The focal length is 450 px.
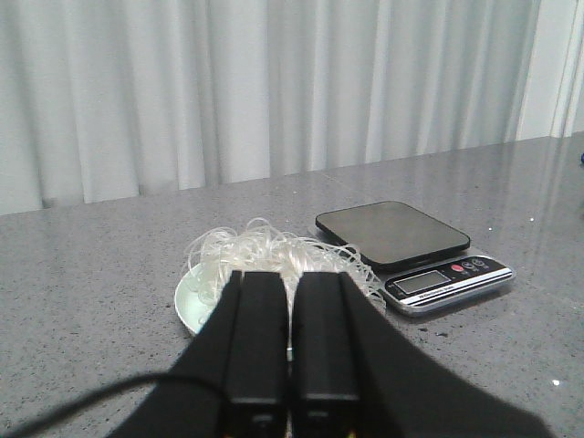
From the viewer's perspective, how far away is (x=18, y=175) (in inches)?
25.98

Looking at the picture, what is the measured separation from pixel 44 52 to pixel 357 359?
0.70 m

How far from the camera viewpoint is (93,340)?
390 mm

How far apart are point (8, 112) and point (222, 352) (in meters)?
0.69

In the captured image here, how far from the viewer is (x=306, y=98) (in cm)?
83.7

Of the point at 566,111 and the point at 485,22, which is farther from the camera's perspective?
the point at 566,111

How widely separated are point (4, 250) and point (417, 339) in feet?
1.61

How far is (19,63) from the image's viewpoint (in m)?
0.63

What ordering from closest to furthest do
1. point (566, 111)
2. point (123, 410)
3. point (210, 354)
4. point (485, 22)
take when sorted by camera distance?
point (210, 354), point (123, 410), point (485, 22), point (566, 111)

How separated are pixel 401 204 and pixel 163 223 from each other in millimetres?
329

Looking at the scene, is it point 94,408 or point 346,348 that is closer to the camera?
point 346,348

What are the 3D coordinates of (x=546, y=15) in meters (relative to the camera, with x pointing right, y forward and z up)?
(0.576, 1.026, 0.416)

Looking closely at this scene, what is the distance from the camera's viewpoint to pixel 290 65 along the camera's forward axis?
2.657 feet

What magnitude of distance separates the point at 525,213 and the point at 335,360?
673mm

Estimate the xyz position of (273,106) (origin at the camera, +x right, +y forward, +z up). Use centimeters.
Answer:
(-3.5, 81.2, 16.8)

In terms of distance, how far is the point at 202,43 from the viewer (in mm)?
726

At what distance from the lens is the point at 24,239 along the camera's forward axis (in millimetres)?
580

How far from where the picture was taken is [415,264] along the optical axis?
46.3 centimetres

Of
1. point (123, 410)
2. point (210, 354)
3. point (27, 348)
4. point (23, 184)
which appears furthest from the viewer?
point (23, 184)

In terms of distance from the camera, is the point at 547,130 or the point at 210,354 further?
the point at 547,130

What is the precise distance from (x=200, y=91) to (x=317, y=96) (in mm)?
216

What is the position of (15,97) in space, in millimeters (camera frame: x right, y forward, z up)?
(-388, 633, 142)

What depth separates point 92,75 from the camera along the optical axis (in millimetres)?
649
